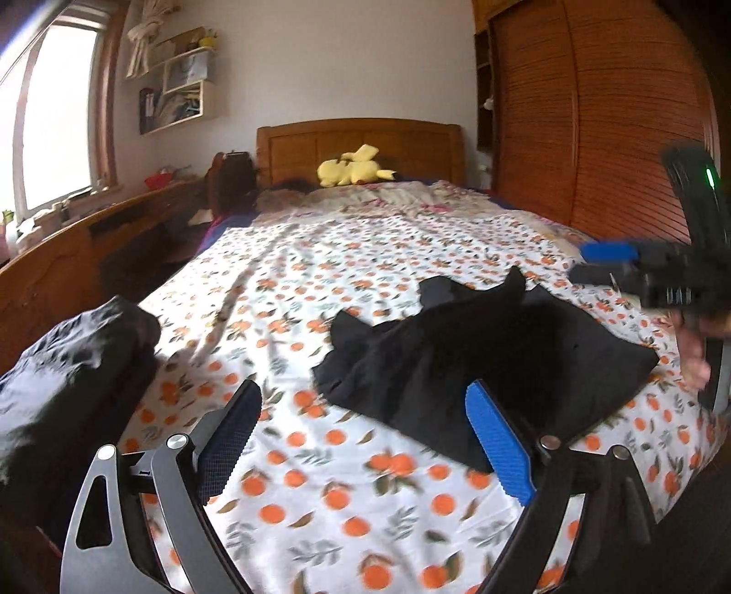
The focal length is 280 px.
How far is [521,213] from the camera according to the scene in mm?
1008

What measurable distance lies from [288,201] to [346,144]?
2.133 feet

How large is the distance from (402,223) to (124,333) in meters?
0.935

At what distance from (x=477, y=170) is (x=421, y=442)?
89.03 inches

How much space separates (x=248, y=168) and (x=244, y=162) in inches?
5.51

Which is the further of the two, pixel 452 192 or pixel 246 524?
pixel 452 192

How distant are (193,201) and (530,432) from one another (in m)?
2.035

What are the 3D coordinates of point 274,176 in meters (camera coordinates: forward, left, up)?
(1.722, 0.619, 0.909)

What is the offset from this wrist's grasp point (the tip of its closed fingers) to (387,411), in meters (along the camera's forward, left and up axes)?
(0.129, -0.022, -0.066)

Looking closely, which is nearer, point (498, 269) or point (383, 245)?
point (498, 269)

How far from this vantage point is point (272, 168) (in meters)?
1.705

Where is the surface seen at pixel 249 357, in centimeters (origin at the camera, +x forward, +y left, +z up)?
(38.3, 16.8, -7.3)

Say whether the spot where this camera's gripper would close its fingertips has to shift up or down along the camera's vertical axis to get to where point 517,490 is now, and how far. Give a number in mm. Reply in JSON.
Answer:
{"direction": "down", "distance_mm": 19}

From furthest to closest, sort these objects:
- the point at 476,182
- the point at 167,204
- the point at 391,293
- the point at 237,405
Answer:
the point at 476,182, the point at 167,204, the point at 391,293, the point at 237,405

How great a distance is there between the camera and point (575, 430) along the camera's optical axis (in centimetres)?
22.2

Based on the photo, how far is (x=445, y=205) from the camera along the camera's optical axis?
1.363 m

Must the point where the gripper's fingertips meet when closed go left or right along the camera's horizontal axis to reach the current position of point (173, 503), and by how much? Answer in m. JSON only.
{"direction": "left", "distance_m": 0.045}

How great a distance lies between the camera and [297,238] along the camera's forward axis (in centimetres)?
82.9

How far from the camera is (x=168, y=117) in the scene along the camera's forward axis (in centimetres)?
128.8

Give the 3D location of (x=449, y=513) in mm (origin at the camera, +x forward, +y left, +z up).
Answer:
(186, -73, -177)

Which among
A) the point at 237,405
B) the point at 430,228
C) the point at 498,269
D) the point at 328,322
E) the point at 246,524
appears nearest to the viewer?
the point at 237,405

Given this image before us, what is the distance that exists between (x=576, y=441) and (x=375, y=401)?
9.32 inches

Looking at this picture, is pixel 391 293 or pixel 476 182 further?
pixel 476 182

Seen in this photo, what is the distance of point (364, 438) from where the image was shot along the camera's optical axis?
271 millimetres

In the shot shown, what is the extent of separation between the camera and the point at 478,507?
7.32 inches

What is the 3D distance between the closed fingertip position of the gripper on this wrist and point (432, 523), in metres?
0.164

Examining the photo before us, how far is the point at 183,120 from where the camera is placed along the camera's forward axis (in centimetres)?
133.7
